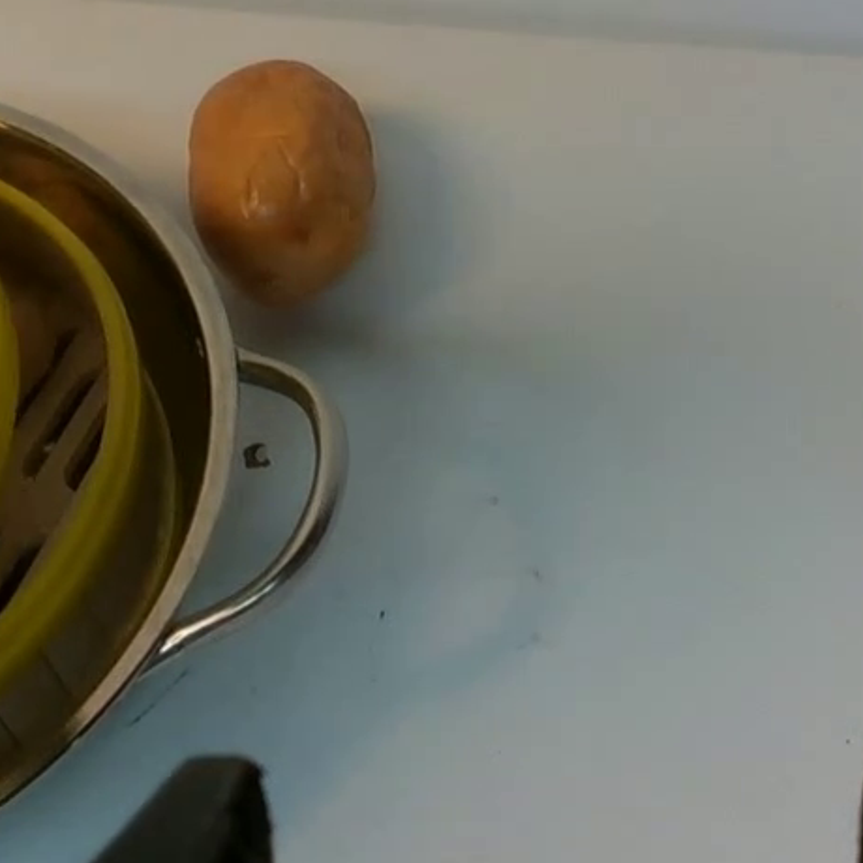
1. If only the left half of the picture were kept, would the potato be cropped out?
no
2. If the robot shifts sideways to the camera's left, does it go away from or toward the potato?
toward
